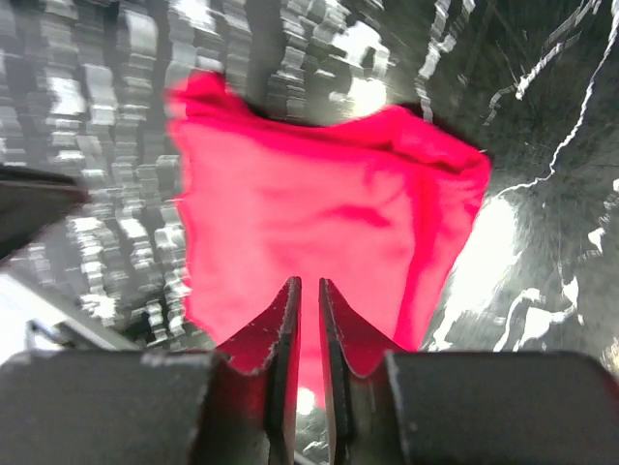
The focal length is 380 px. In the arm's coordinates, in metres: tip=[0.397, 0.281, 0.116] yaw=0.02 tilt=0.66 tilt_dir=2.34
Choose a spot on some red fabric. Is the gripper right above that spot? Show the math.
Red fabric: pixel (366, 203)
Where the gripper would land: (381, 216)
Error right in the picture ≈ -0.009 m
Error up in the picture ≈ 0.006 m
Picture right, in the arm's axes = (cos(yaw), sin(yaw)) = (cos(0.02), sin(0.02)) = (1.000, 0.020)
Picture up, in the arm's axes = (-sin(yaw), cos(yaw)) = (-0.020, 1.000)
Move = error right × picture right + error up × picture up = -0.009 × (1.000, 0.020) + 0.006 × (-0.020, 1.000) = (-0.009, 0.006) m
Target = tip + move = (0.397, 0.281) + (-0.009, 0.006) = (0.388, 0.287) m
Distance to move = √((-0.009)² + 0.006²) = 0.011 m
Lined up (within 0.02 m)? 0.011 < 0.02, so yes
